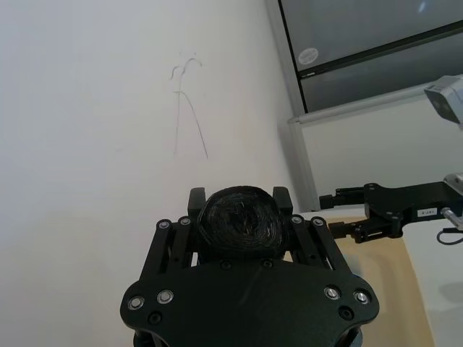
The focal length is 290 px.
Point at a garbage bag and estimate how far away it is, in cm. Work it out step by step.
Position in the image: (239, 226)
Endpoints: (198, 225), (285, 220)
Apparent size = √((285 − 198)² + (225 − 220)²) = 87 px
True size ≈ 4.5 cm
Distance = focal length × true size ÷ apparent size = 290 × 4.5 ÷ 87 = 15.0 cm
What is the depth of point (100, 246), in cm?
26.1
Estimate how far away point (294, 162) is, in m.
1.109
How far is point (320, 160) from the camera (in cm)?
109.3
